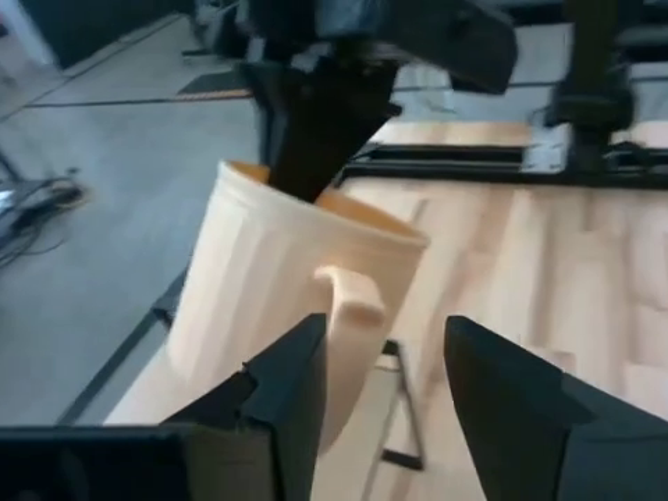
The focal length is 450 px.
Q1. Distance, please: fingertips to the handle seen at x=350, y=313.
A1. 0.037m.

